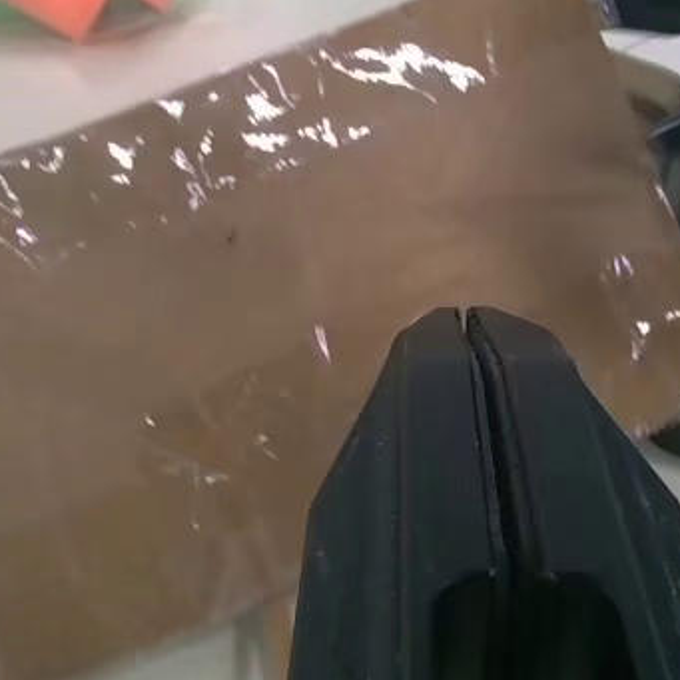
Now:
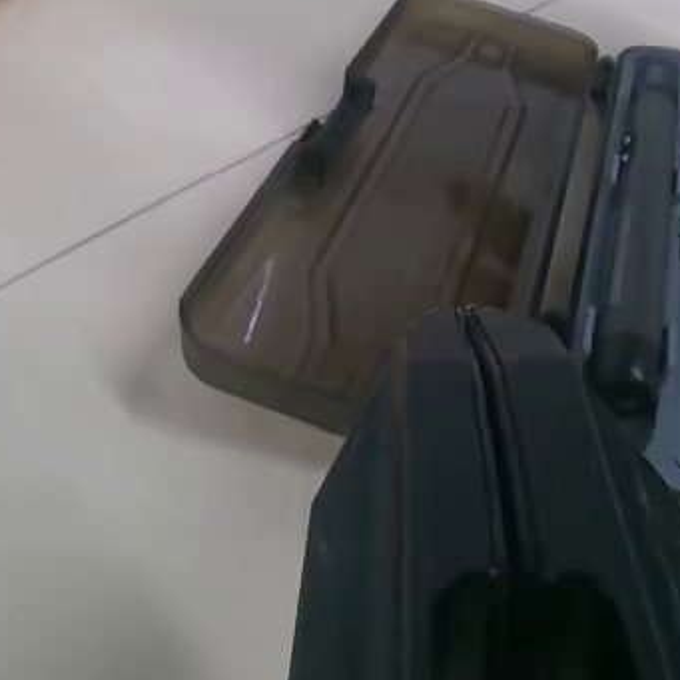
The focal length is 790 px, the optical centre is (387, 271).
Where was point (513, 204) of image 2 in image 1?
hidden
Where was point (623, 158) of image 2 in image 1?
out of view
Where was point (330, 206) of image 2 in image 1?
hidden
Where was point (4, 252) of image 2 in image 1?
hidden
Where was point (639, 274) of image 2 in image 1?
out of view
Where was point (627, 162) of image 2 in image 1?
out of view
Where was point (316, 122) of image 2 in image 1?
hidden
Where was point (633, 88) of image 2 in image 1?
out of view
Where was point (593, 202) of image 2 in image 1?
out of view
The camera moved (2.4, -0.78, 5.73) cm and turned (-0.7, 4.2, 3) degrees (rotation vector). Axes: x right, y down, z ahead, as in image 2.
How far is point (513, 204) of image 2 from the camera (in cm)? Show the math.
Same point in image 1: hidden, so can't triangulate
Depth by eye: about 23.0 cm
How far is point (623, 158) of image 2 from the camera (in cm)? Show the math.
Same point in image 1: out of view, so can't triangulate
Depth by eye: about 23.2 cm
